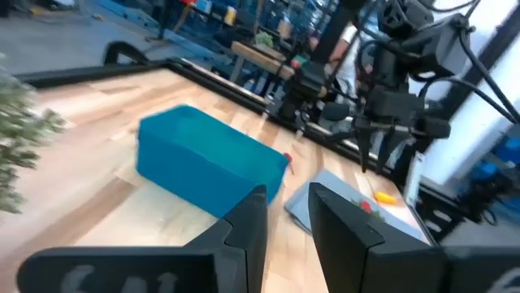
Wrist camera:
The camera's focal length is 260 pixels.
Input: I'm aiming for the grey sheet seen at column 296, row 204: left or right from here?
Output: right
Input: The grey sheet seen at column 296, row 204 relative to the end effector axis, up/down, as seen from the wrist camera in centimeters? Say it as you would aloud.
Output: down seventeen centimetres
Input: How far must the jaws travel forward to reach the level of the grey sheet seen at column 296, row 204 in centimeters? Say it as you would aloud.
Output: twenty-seven centimetres
